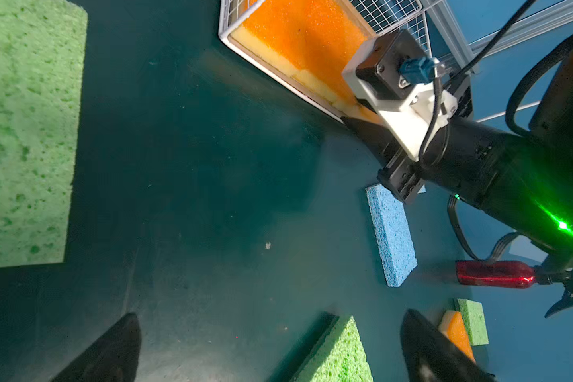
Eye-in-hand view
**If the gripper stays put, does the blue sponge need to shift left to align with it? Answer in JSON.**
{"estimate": true}

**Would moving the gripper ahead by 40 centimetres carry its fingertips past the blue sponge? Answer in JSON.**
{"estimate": true}

